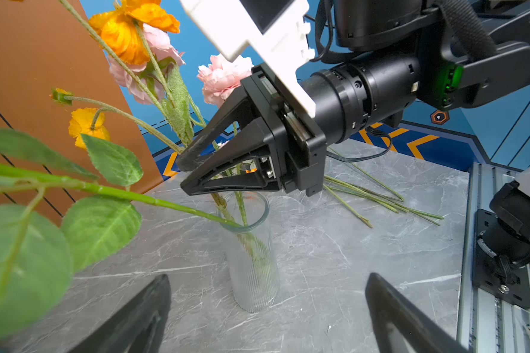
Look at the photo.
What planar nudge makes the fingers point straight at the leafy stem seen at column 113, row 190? Left 9.5 cm, up 2.0 cm.
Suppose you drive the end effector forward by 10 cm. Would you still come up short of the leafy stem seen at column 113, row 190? No.
